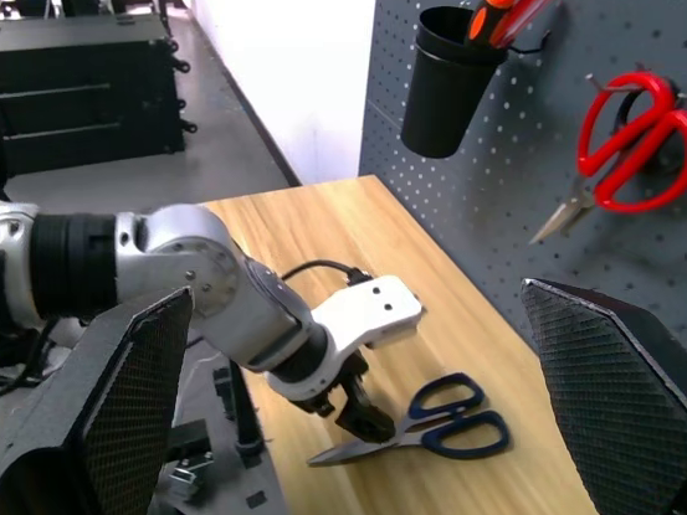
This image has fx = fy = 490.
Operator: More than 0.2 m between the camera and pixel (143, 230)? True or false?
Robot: true
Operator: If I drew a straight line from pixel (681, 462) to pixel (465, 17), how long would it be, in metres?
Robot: approximately 0.455 m
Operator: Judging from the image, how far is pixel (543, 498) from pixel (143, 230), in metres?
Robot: approximately 0.367 m
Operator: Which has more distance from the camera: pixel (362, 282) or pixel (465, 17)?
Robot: pixel (465, 17)
